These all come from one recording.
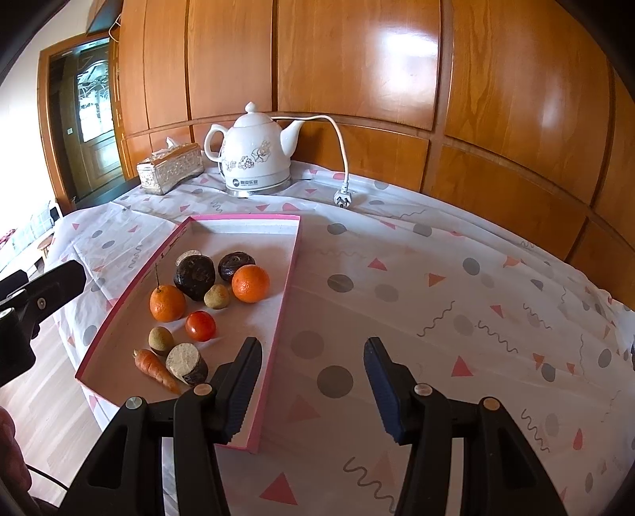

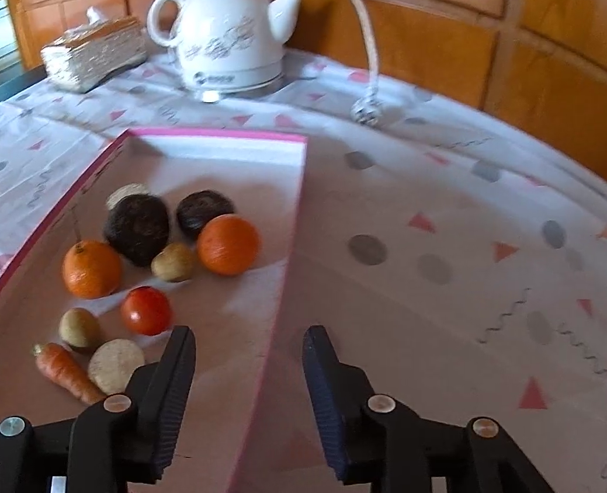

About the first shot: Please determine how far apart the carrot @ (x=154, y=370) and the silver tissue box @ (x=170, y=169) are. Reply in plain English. About 21.9 in, straight-line.
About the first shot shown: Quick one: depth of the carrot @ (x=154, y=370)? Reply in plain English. 6.7 in from the camera.
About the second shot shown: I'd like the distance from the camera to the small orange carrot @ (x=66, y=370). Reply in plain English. The small orange carrot @ (x=66, y=370) sits about 6.2 in away.
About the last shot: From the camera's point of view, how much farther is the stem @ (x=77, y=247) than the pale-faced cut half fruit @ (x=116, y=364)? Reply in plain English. My estimate is 1.5 in.
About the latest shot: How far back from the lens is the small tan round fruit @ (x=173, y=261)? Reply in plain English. It's 8.4 in away.
